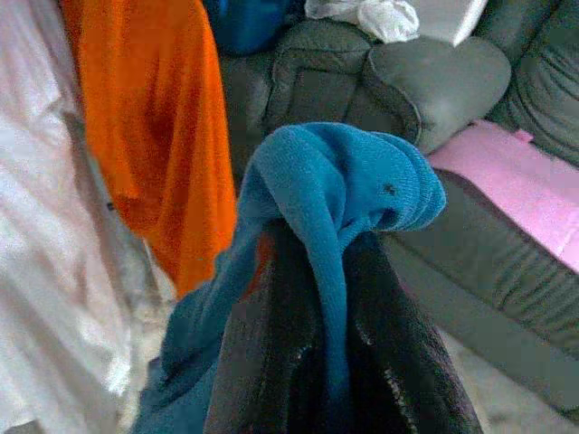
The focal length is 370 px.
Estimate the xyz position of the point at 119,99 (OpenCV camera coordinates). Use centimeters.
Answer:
(-19.2, -12.9, 40.7)

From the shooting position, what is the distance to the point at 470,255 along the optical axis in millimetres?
730

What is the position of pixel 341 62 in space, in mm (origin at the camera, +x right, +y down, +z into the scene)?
(107, -331, 795)

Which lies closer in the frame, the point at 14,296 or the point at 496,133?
the point at 14,296

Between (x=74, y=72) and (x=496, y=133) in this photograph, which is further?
(x=496, y=133)

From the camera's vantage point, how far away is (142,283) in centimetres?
87.4

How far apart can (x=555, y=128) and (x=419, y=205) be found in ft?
3.75

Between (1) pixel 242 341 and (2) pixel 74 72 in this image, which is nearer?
(1) pixel 242 341

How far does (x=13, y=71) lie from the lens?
1.193ft

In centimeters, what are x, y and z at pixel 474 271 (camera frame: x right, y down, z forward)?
(37.3, 11.6, 74.6)

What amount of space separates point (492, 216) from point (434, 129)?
0.637 ft

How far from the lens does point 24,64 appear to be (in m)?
0.38

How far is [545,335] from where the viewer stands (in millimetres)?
723

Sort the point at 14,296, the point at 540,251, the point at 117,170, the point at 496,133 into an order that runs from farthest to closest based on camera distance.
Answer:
1. the point at 496,133
2. the point at 540,251
3. the point at 117,170
4. the point at 14,296

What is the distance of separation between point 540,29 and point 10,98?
47.78 inches

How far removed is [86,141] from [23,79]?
3.46 inches

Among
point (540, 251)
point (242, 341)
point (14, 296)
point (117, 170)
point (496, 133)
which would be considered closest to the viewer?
point (242, 341)

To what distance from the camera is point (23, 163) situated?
36.2cm

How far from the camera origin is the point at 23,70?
374 millimetres

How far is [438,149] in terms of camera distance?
73.7 cm

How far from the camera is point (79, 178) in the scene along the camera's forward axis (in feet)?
1.47

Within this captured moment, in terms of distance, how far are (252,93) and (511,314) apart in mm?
762

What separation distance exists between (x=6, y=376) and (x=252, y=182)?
41.8 centimetres
